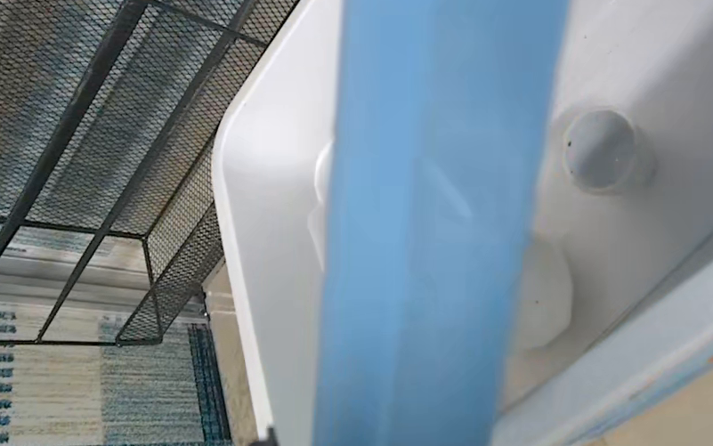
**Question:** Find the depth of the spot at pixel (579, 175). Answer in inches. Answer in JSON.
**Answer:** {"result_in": 14.2}

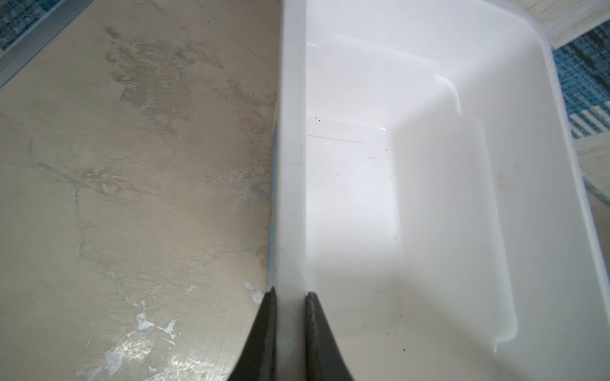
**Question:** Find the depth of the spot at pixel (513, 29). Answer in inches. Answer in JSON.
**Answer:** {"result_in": 6.9}

